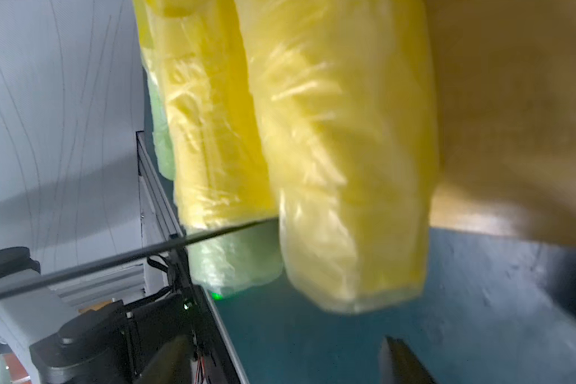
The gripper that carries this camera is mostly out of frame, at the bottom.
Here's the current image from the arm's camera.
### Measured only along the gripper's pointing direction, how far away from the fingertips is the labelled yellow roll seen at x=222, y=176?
2.5 in or so.

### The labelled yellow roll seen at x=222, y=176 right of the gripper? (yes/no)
no

